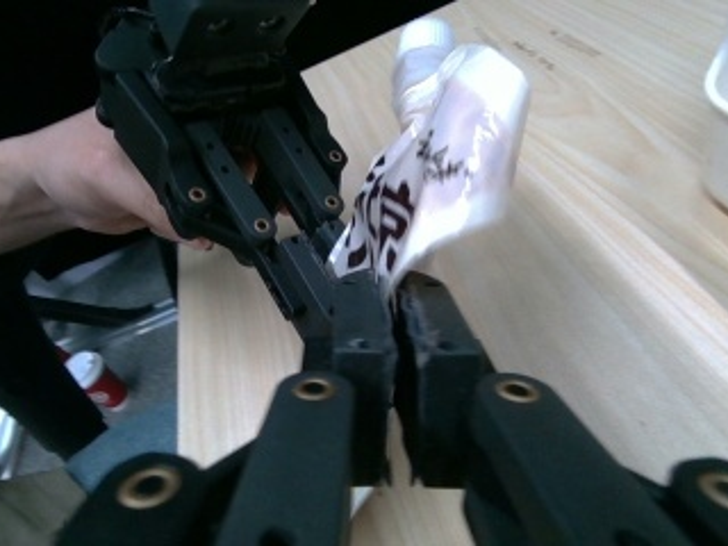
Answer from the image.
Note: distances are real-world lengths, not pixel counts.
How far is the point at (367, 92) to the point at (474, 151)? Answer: Approx. 300 mm.
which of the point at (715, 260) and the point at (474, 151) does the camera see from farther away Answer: The point at (715, 260).
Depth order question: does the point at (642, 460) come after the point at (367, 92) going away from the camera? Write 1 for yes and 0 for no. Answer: 0
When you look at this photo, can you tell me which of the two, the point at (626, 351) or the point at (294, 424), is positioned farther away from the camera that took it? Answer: The point at (626, 351).
